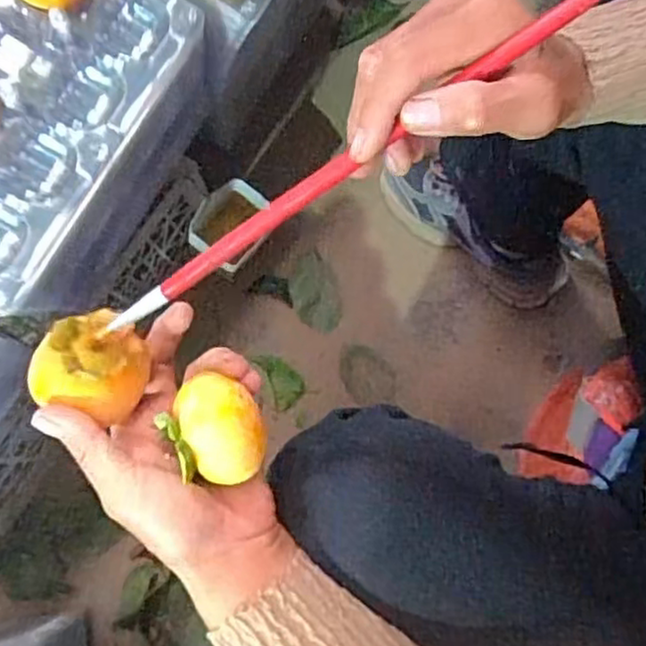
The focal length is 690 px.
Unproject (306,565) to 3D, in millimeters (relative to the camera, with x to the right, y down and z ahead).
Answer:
(-8, 118, 361)

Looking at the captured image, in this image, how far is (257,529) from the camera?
35.7cm

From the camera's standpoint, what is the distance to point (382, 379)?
0.830 metres

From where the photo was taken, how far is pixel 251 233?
1.005 ft

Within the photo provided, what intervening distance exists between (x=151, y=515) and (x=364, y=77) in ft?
0.728

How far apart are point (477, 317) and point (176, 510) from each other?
0.571 m

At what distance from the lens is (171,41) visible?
1.575 feet

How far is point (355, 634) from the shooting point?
0.354m

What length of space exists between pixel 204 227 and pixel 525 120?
540 mm

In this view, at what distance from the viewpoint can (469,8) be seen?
25.8 centimetres

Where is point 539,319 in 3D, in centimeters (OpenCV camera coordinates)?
(26.1, -0.9, 83.1)

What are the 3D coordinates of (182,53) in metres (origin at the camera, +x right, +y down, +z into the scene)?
(-0.105, -0.203, 0.491)

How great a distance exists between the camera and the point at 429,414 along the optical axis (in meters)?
0.835

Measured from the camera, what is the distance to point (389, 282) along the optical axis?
2.794ft

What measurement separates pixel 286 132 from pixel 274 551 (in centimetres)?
61.9

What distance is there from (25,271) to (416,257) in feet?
1.652

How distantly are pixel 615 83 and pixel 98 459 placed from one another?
0.300 m

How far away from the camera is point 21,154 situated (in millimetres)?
472
